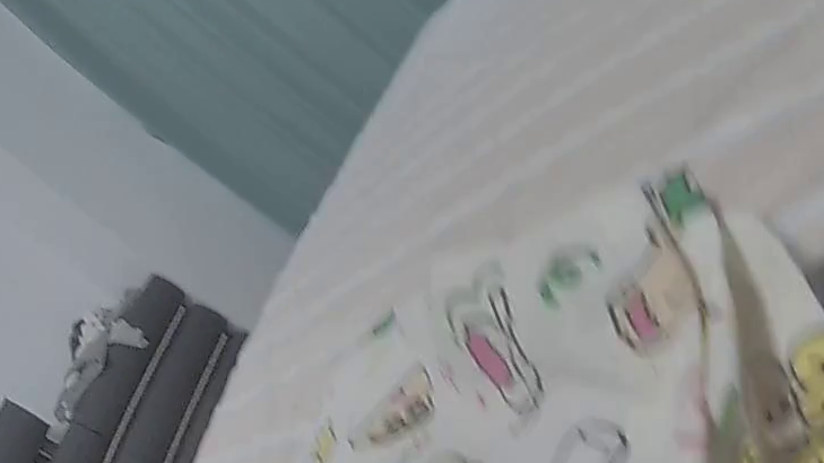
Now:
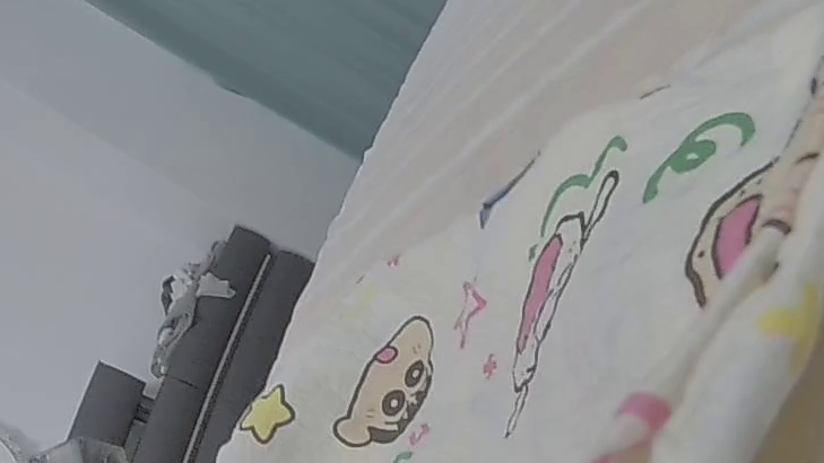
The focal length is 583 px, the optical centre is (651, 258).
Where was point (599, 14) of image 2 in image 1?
[555, 131]
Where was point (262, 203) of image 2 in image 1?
[181, 255]
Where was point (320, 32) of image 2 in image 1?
[257, 90]
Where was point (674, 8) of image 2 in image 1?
[617, 139]
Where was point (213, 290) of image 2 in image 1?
[125, 338]
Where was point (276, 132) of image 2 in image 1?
[201, 184]
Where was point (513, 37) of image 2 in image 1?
[474, 135]
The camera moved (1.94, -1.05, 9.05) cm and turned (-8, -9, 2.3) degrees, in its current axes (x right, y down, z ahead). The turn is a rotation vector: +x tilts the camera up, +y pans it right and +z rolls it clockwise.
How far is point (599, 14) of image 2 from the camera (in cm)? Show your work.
In image 1: (555, 131)
Lens distortion: too large to triangulate
Estimated depth ≈ 31.2 cm
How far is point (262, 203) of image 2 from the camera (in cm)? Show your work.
In image 1: (181, 255)
Lens distortion: too large to triangulate
Estimated depth ≈ 188.6 cm
